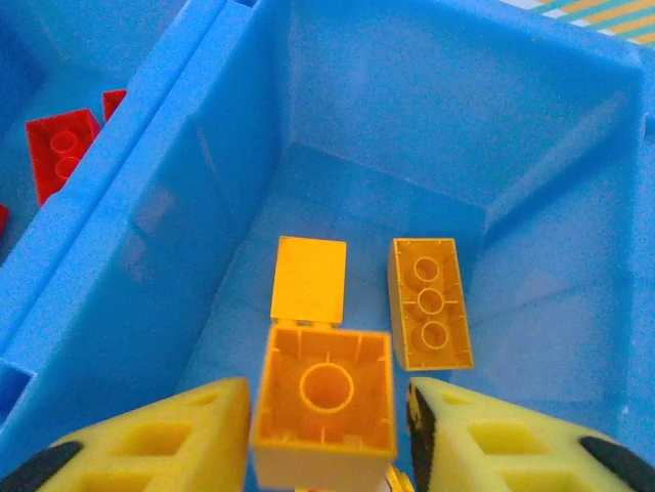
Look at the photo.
For the longest reach from an image edge to the bright blue plastic tray located at 483,123, should the arm enter from the left or right edge?
[a] left
[b] right
a

On which side should I place a label so it stays clear of the bright blue plastic tray located at 483,123, right or left?
[a] left
[b] right
a

With pixel x increasing to the right, is the yellow-orange lego located at 426,292's x-coordinate minus the image centre's x negative or positive?
[a] positive
[b] negative
a

